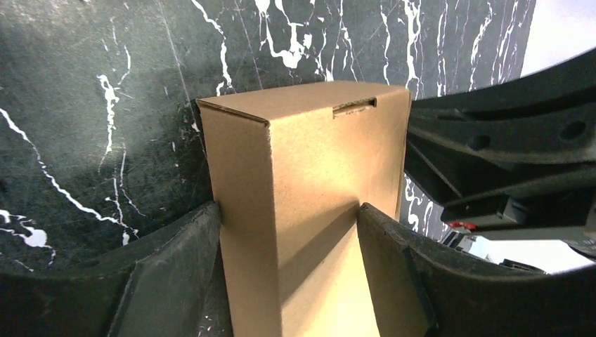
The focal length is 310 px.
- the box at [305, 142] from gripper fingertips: 2 inches.
